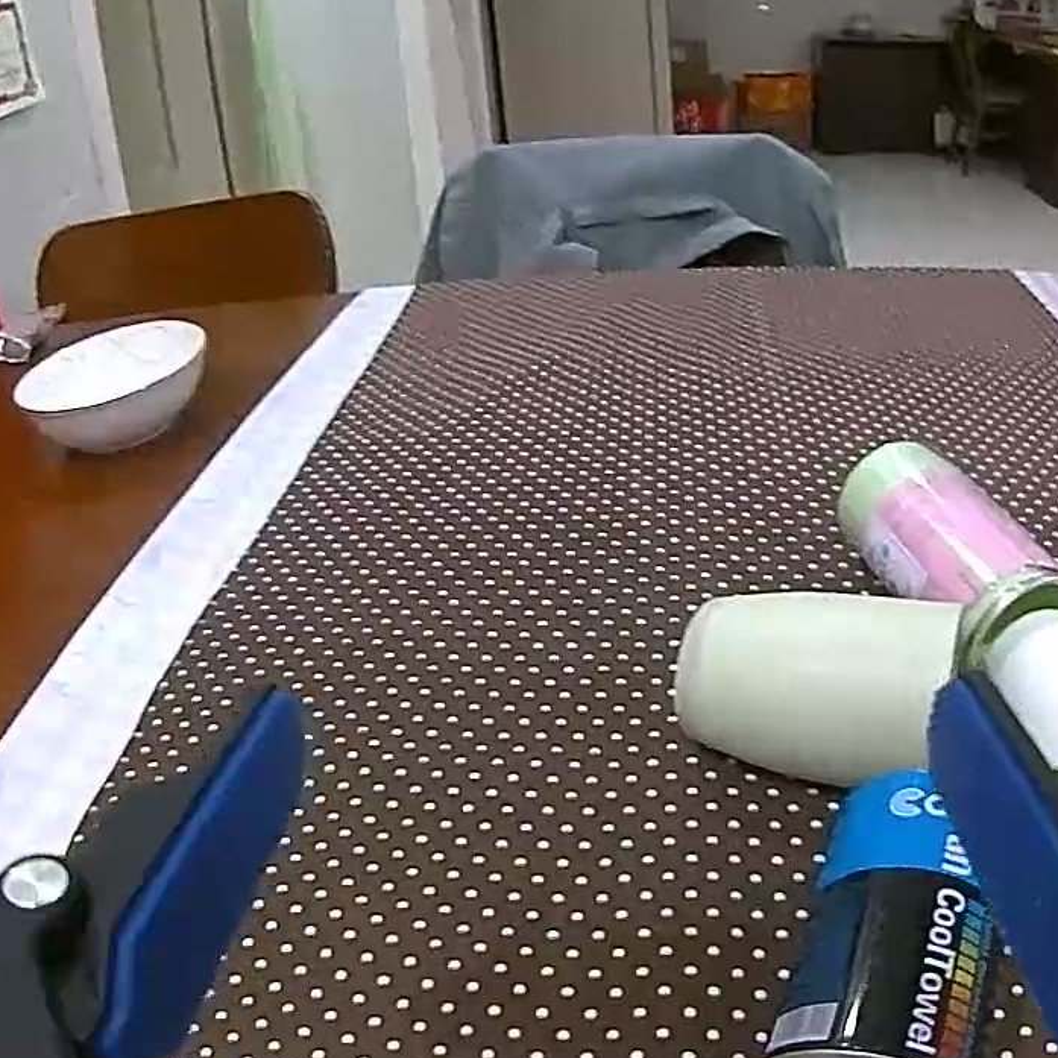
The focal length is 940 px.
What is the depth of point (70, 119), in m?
1.33
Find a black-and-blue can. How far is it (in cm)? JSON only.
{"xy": [887, 963], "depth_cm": 21.8}
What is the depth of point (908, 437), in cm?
59.8
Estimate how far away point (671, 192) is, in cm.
112.0
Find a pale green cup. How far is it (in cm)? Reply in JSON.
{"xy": [811, 682], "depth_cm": 32.8}
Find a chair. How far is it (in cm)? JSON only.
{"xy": [629, 204], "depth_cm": 112.1}
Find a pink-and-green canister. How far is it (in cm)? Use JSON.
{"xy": [940, 530], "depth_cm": 40.1}
